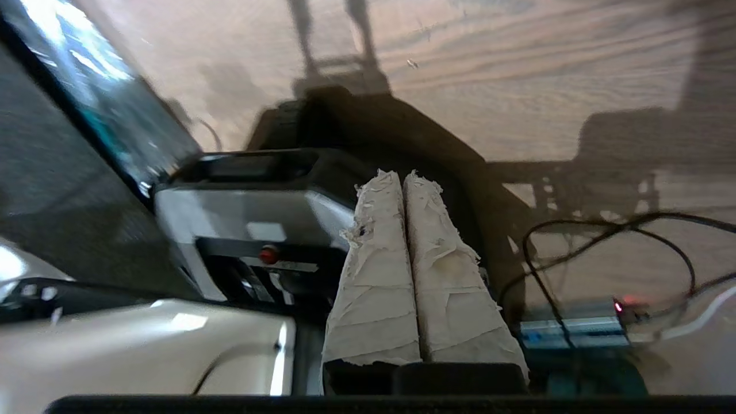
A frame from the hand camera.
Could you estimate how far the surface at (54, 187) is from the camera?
Depth: 669 mm.
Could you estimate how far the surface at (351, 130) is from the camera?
Depth: 637 mm.
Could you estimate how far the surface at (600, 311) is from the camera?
Depth: 753 mm.
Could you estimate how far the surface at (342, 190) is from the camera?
Depth: 434 mm.
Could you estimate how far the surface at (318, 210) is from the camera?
Depth: 421 mm.
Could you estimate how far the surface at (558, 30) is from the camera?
Depth: 444 mm.
